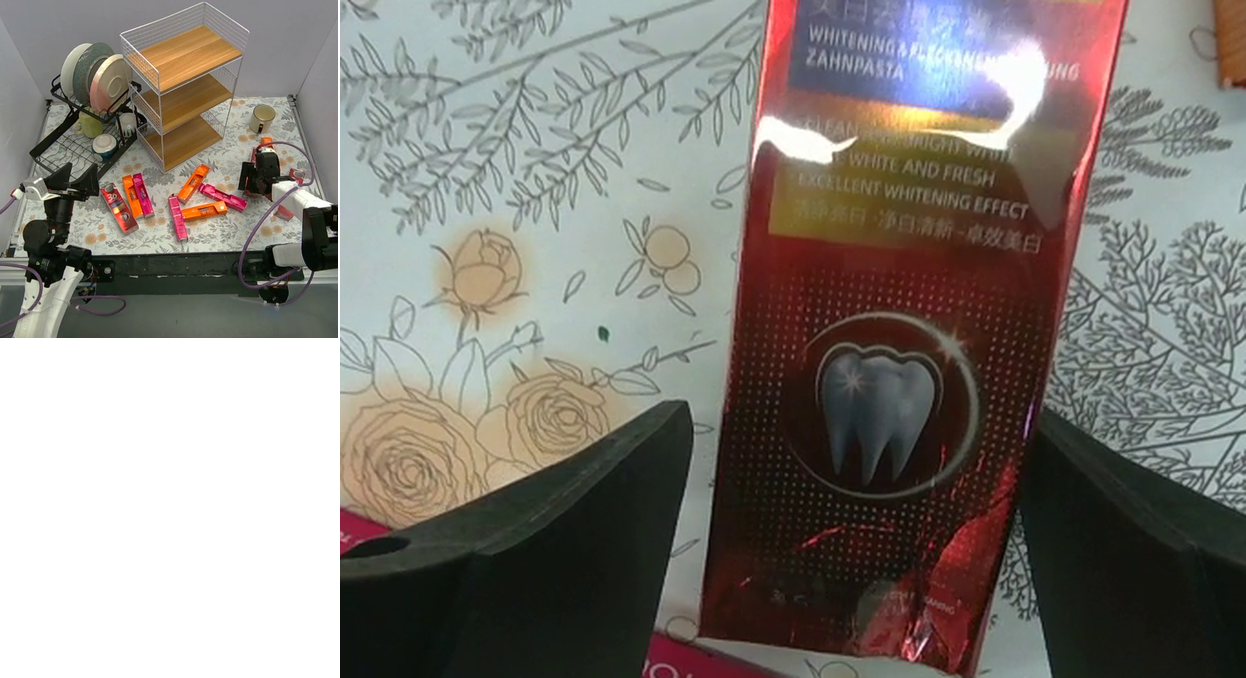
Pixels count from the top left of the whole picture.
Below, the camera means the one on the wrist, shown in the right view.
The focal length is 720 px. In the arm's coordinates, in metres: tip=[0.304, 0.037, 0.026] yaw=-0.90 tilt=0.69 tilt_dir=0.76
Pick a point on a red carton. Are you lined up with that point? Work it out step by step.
Red carton: at (910, 210)
Where the gripper would land if it went straight down: (848, 419)
Error right in the image ≈ 0.012 m
Error up in the image ≈ 0.043 m
Image right, in the arm's axes = (cos(yaw), sin(yaw)) = (cos(-0.90), sin(-0.90)) = (0.622, -0.783)
Image up, in the arm's axes = (-sin(yaw), cos(yaw)) = (0.783, 0.622)
Move = error right × image right + error up × image up = 0.012 × (0.622, -0.783) + 0.043 × (0.783, 0.622) = (0.041, 0.017) m
New position = tip + move = (0.304, 0.037) + (0.041, 0.017) = (0.345, 0.054) m
Distance to move = √(0.041² + 0.017²) = 0.044 m
Lined up (within 0.02 m)? 0.044 ≥ 0.02, so no
